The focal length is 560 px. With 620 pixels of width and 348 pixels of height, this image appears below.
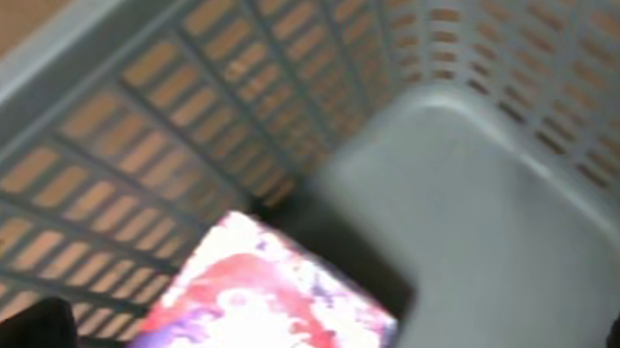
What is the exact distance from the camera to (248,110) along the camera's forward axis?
34.0 cm

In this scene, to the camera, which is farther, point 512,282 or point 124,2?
point 512,282

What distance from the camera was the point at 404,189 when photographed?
0.430 meters

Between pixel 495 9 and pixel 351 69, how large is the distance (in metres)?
0.107

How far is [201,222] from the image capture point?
0.382m

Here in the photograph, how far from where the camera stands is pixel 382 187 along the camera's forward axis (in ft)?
1.425

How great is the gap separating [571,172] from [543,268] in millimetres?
72

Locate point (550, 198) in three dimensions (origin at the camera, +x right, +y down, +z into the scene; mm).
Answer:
(176, 18, 401)

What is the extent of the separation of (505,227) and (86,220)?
0.915 feet

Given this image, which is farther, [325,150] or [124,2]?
[325,150]

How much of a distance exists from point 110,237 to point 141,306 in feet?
0.277

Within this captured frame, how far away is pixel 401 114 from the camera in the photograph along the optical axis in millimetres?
452

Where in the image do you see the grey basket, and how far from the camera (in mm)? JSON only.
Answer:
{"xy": [507, 14], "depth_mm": 320}

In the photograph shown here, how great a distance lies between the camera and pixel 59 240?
0.308 meters

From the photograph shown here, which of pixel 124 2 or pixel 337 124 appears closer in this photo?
pixel 124 2

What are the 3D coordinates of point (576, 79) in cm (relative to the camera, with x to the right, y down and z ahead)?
(15.6, -5.5, 31.6)

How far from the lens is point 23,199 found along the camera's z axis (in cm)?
27.3

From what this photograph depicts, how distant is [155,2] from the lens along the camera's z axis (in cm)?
24.9
